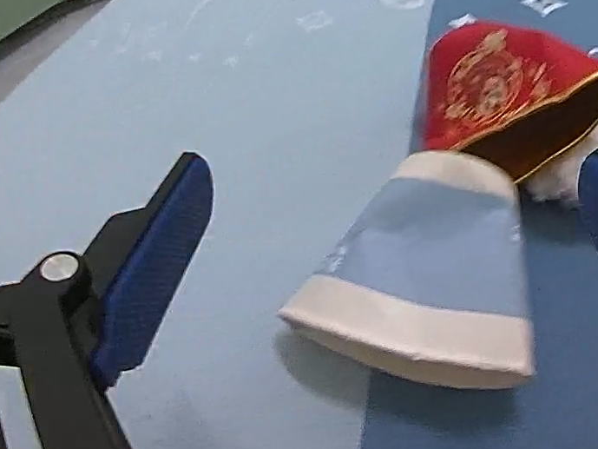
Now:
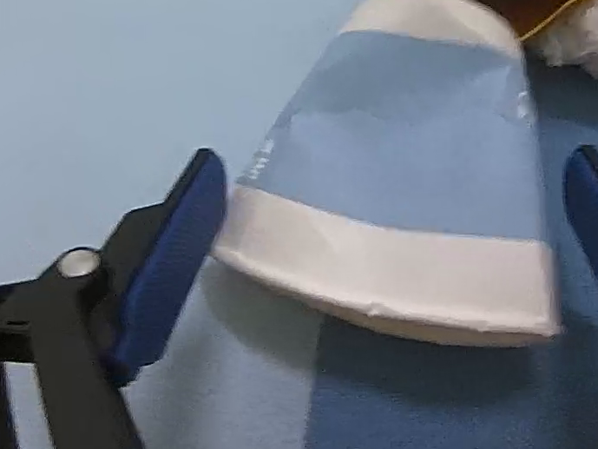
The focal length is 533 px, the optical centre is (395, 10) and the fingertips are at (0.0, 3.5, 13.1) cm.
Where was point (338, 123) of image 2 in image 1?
[393, 238]
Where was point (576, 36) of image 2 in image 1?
[554, 180]
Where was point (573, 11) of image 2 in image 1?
[553, 164]
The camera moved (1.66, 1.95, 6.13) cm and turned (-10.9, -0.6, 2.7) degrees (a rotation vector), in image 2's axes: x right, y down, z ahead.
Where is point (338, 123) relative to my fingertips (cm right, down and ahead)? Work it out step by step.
Same point in image 1: (393, 238)
Lens distortion: noticeable, but triangulation still works here
With the camera's turn undone = (393, 238) rotated by (10.9, 0.6, -2.7) degrees = (406, 126)
Shift in x = 406 - 338 = 68 px
Pixels from centre = 406 - 395 = 11 px
Depth = (focal length * move right - pixels from centre * move ahead) / shift = (533 * 1.66 - 11 * 6.13) / 68 = (884.78 - 67.43) / 68 = 817.35 / 68 = 12.0 cm
Right of the camera = (x - centre x) * depth / focal length = (338 - 395) * 12.0 / 533 = -1.3 cm
Down from the camera = (y - centre y) * depth / focal length = (123 - 10) * 12.0 / 533 = 2.5 cm
Offset = (right, down, depth) - fingertips = (-1.3, 2.5, 12.0) - (0.0, 3.5, 13.1) = (-1.3, -1.0, -1.1) cm
Is that point where the fingertips would close? maybe
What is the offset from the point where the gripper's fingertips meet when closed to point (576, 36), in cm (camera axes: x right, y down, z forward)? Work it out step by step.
Same point in image 1: (554, 180)
Lens distortion: too large to triangulate
Estimated depth: about 14.9 cm
Right of the camera: about 5.3 cm
Down from the camera: about 0.8 cm
Offset = (right, down, depth) - fingertips = (5.3, 0.8, 14.9) - (0.0, 3.5, 13.1) = (5.3, -2.7, 1.8) cm
Is that point where the fingertips would close? no
